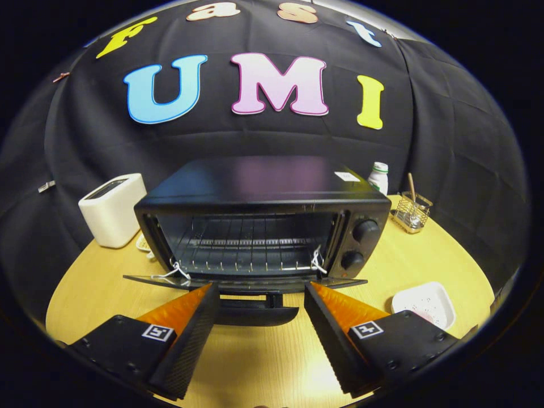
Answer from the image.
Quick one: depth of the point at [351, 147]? 730 millimeters
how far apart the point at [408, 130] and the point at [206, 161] 1047 millimeters
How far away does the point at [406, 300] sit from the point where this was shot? 228 millimeters
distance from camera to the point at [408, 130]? 743 millimeters
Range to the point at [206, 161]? 367 millimeters
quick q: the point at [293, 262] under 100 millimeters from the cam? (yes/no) no
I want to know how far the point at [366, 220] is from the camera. 221 millimeters
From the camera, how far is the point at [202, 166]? 331 millimeters
